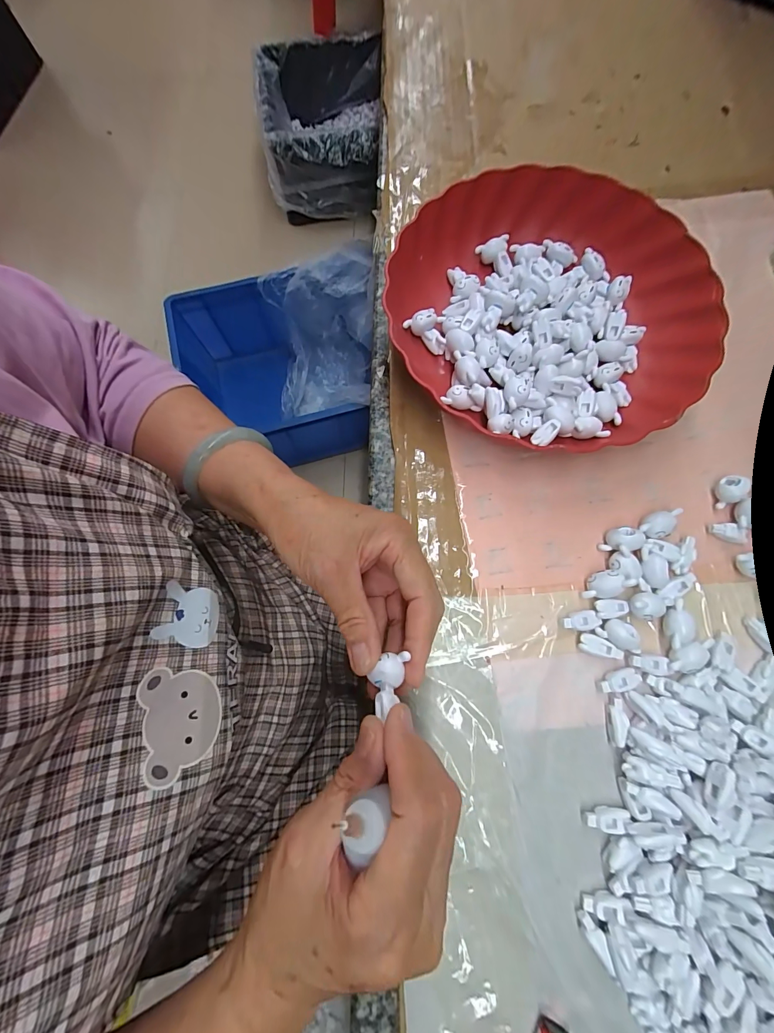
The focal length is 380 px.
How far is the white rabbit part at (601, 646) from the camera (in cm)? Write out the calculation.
Opposite edges: (578, 640), (624, 657)
Physical span ~ 3.3 cm
Apparent span = sqrt((624 - 578)**2 + (657 - 640)**2) = 49 px
Depth = focal length * physical span / apparent span = 380 * 3.3 / 49 = 25.6 cm
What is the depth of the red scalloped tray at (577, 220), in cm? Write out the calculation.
Opposite edges: (383, 308), (726, 308)
Physical span ~ 27.7 cm
Apparent span = 726 - 383 = 343 px
Depth = focal length * physical span / apparent span = 380 * 27.7 / 343 = 30.7 cm
